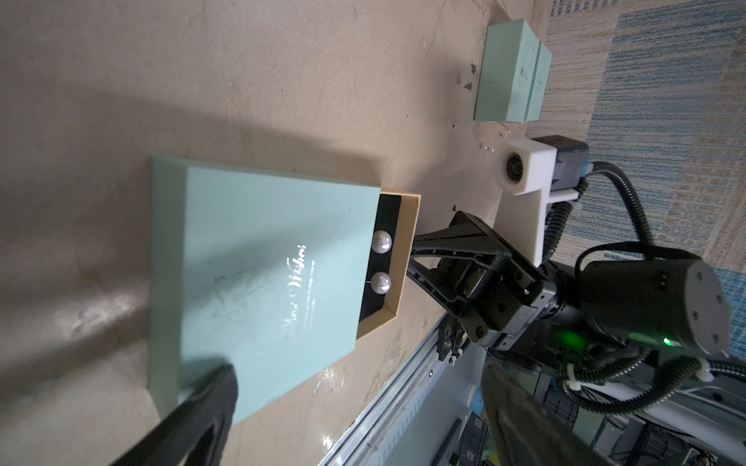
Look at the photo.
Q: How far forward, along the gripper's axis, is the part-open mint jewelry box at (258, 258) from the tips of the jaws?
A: 1.3 centimeters.
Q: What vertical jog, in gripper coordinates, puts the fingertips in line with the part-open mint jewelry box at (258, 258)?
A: 3.8 centimeters up.
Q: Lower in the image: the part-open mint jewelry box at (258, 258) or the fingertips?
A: The fingertips.
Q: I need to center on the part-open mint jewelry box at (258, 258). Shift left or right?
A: Left.
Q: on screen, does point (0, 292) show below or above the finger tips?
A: Above.
